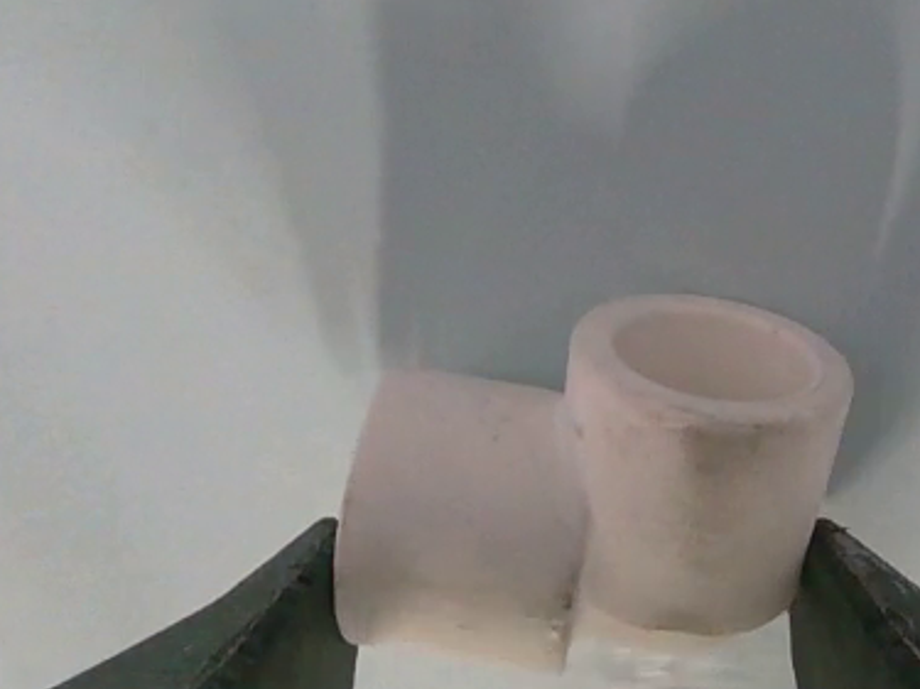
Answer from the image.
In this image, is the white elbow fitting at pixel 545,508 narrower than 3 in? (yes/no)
yes

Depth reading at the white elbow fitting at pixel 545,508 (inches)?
4.8 in

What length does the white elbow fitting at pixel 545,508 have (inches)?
2.2 in

